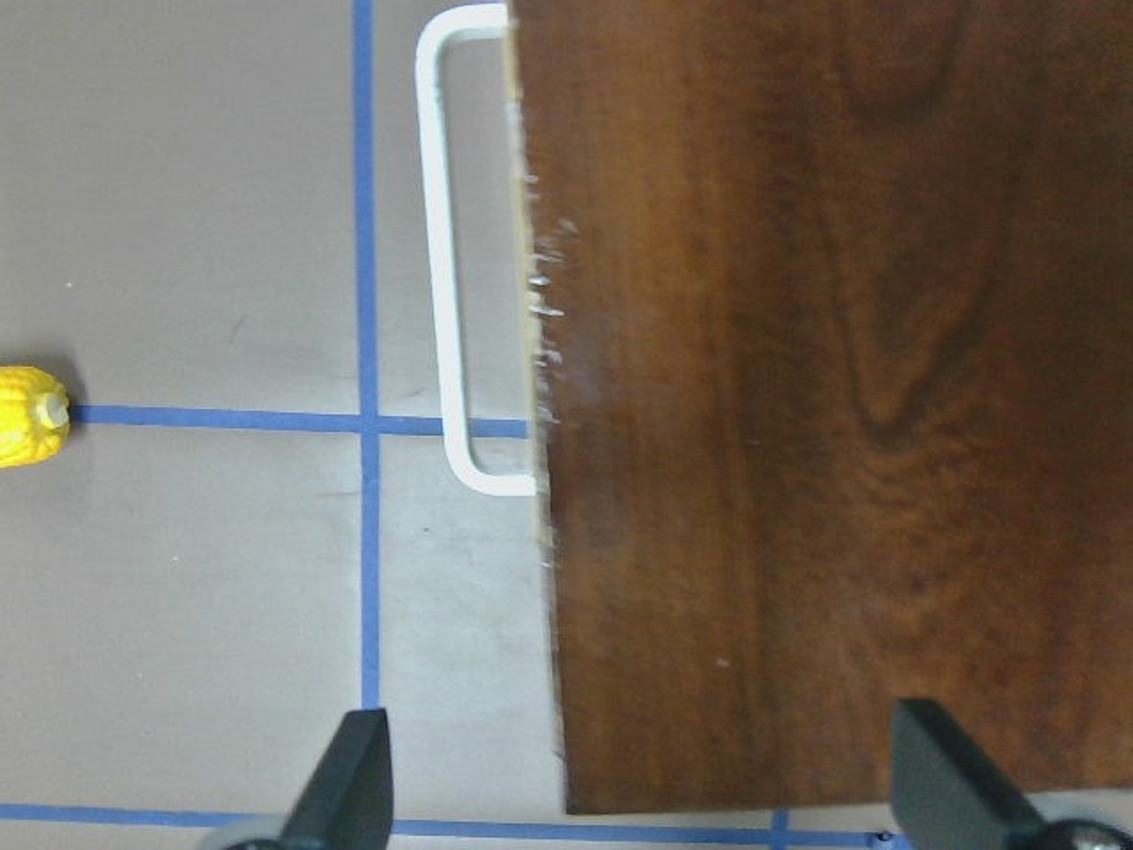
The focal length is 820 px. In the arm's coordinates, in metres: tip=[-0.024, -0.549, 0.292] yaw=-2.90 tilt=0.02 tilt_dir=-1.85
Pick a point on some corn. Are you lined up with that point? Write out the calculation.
Corn: at (32, 399)
Where the gripper would land: (612, 593)
Offset right in the image ≈ -0.282 m
Offset up in the image ≈ 0.055 m
Image right, in the arm's axes = (cos(yaw), sin(yaw)) = (cos(-2.90), sin(-2.90)) = (-0.971, -0.239)
Image up, in the arm's axes = (-sin(yaw), cos(yaw)) = (0.239, -0.971)
Move = offset right · image right + offset up · image up = -0.282 · (-0.971, -0.239) + 0.055 · (0.239, -0.971) = (0.287, 0.014) m
Goal = tip + move = (-0.024, -0.549) + (0.287, 0.014) = (0.263, -0.535) m
Length of the move = √(0.287² + 0.014²) = 0.287 m
Lined up (within 0.02 m)? 0.287 ≥ 0.02, so no
